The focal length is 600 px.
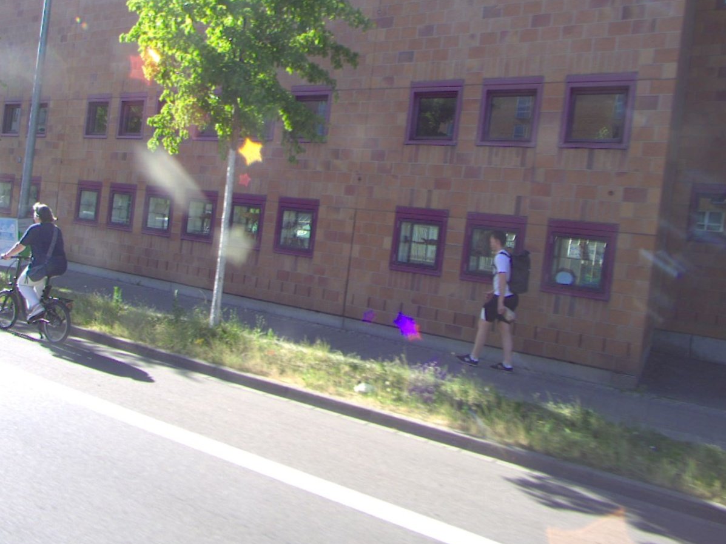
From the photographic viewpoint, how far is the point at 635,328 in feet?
27.5

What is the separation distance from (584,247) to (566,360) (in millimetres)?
1565

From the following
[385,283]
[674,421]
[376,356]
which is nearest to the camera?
[674,421]

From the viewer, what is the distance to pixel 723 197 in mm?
11187

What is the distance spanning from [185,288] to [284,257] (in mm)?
2555

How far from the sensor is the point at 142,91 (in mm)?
12834

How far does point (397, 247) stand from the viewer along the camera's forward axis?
993 centimetres

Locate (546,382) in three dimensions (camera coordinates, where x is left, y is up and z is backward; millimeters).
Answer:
(-2389, -1402, -8230)

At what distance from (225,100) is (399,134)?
3.53m

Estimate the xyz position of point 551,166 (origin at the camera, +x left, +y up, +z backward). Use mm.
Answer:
(-2691, 1471, -8886)

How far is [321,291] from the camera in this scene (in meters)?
10.6

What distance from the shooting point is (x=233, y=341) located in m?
7.83

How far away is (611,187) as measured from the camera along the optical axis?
28.0 feet

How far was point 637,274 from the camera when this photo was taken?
27.4 ft

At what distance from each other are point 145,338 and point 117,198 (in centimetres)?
683

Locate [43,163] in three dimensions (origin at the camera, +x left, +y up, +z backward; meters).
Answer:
(8.09, 2.65, -14.40)

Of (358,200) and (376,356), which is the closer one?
(376,356)

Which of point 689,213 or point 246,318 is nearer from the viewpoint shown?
point 246,318

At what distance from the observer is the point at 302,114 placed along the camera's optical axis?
8279 millimetres

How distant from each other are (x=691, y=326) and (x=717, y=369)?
1.00 meters

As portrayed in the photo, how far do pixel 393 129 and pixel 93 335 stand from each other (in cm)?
564

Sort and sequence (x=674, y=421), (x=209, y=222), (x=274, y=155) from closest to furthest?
(x=674, y=421) → (x=274, y=155) → (x=209, y=222)
